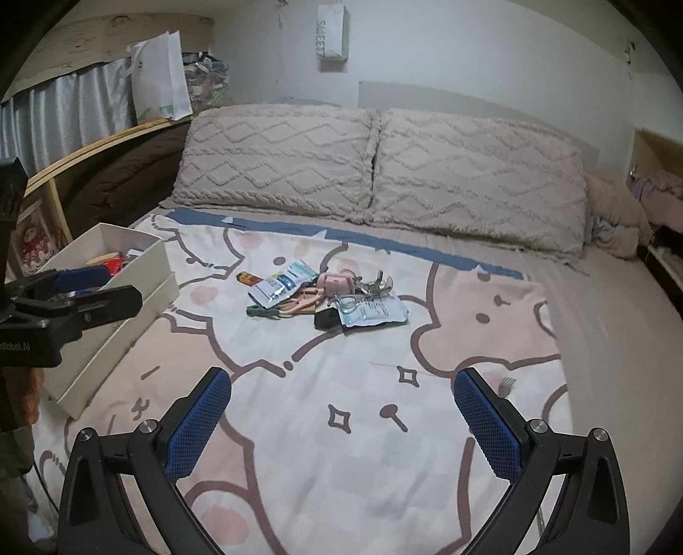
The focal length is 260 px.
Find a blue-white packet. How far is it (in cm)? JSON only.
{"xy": [278, 287], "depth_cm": 39.1}
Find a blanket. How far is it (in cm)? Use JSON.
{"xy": [342, 445], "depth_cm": 23.5}
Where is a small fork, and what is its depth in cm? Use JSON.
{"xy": [506, 386], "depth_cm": 27.5}
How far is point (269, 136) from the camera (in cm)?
65.8
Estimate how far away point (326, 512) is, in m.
0.179
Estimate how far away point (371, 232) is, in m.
0.612
